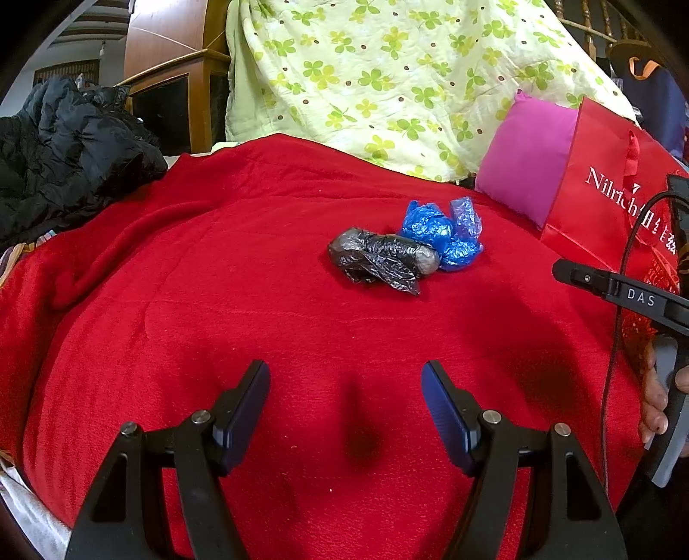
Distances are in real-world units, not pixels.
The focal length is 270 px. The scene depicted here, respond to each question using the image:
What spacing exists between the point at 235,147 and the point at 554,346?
68.3cm

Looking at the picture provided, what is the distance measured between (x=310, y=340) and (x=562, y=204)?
50.6 centimetres

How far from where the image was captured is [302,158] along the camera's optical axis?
0.549 m

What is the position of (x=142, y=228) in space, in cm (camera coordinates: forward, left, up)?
(32.3, 32.3, 10.7)

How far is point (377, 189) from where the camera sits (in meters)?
0.507

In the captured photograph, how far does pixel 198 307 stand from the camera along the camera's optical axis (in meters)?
0.235

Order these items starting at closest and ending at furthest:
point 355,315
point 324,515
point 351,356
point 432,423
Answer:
1. point 324,515
2. point 432,423
3. point 351,356
4. point 355,315

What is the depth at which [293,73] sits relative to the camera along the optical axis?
652 mm

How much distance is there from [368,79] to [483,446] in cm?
104.5

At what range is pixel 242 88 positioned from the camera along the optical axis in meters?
0.700

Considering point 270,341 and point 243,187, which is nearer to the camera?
point 270,341

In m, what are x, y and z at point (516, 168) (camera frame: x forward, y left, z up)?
(0.495, -0.428, 0.313)

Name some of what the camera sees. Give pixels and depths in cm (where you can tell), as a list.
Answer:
- clover-print quilt [388,78]: 70.9 cm
- red fleece blanket [267,267]: 29.4 cm
- pink cushion [526,168]: 46.6 cm
- black puffer jacket [65,155]

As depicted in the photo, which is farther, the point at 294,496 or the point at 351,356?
the point at 351,356

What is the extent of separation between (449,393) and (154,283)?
31.7cm

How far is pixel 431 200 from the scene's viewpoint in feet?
1.661

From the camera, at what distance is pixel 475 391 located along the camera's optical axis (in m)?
0.182

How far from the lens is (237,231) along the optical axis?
0.356 metres
